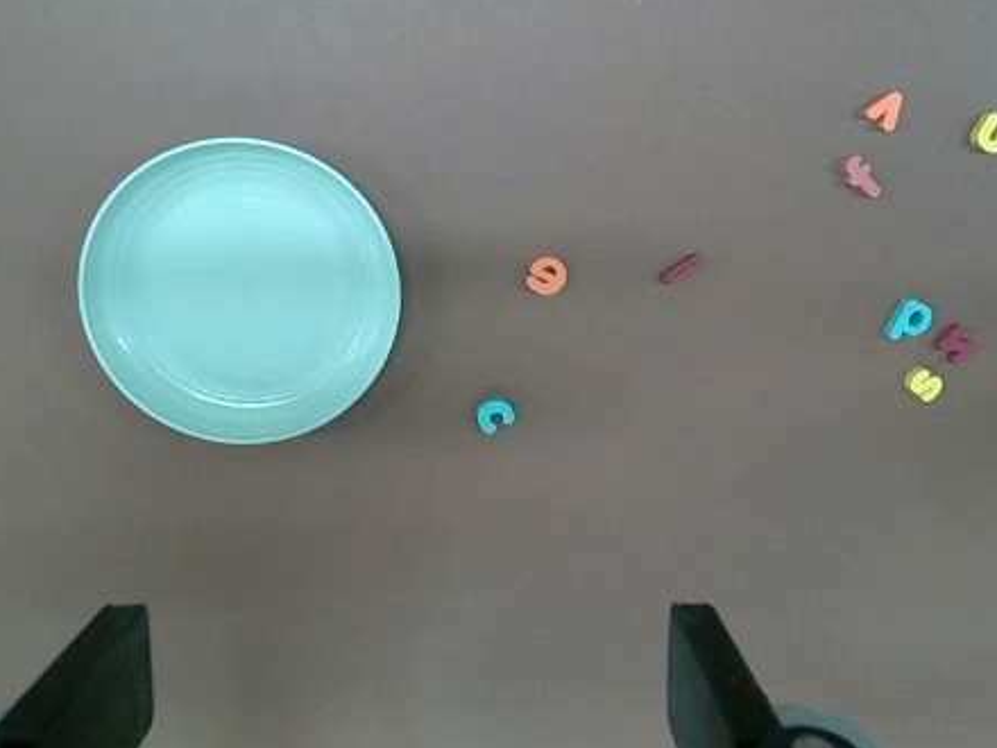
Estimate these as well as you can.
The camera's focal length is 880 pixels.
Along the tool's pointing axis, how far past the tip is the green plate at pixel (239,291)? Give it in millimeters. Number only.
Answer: 410
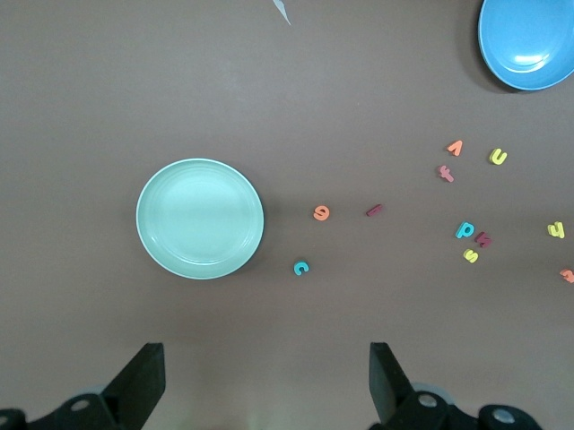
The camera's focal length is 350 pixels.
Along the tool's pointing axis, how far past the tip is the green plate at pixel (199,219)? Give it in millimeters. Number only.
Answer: 410
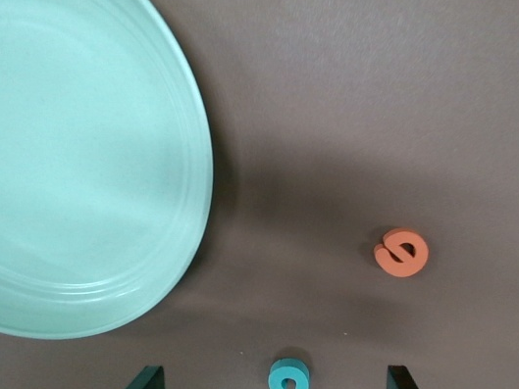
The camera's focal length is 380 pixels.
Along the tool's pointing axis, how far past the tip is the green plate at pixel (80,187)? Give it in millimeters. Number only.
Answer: 42
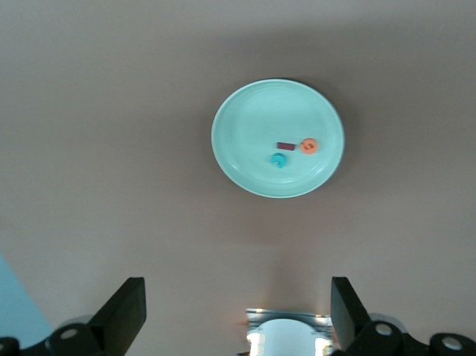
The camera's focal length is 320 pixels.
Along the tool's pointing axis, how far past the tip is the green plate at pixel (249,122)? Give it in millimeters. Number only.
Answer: 332
